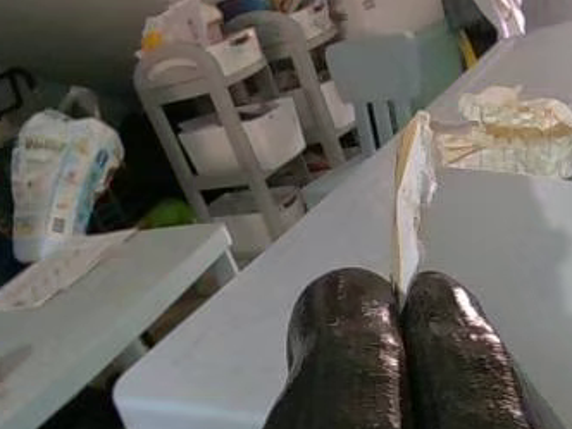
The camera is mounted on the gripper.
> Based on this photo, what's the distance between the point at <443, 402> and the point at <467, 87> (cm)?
Close to 70.5 cm.
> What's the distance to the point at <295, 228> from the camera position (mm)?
Close to 464 mm.
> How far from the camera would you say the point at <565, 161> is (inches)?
Approximately 16.4 in.
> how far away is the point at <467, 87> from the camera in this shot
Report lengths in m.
It's 0.730 m away.
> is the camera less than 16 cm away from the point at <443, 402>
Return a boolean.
true
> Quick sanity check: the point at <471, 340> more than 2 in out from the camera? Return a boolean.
true
